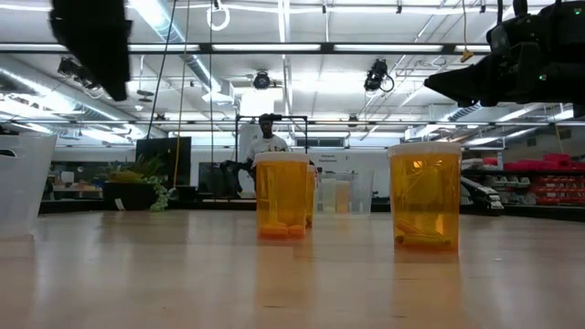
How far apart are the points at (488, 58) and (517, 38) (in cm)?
4.7
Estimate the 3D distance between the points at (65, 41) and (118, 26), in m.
0.079
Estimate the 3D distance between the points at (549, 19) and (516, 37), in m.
0.076
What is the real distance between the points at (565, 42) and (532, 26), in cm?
6.5
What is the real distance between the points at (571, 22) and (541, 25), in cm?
6.3
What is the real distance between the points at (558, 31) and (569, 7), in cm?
3.1
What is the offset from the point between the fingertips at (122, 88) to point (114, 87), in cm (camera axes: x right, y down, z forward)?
-1.5, -0.5, 1.7
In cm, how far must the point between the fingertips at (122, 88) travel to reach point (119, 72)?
2.6
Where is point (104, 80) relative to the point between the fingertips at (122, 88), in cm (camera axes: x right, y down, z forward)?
-2.2, -0.9, 1.3
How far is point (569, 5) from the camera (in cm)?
39.8
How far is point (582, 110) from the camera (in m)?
0.404
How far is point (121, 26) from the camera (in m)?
0.199
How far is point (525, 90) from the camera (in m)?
0.340
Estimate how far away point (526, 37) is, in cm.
37.8
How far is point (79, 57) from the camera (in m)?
0.238
